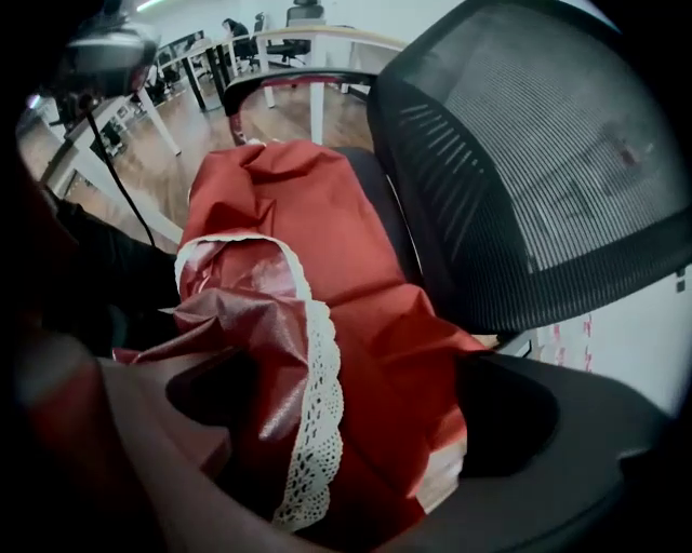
The picture puts point (320, 151) at a depth of 32.0cm.
In this image, the depth of point (305, 163) is roughly 31.4cm.
Depth-wise, of point (287, 129) and point (386, 201), the nearer is point (386, 201).
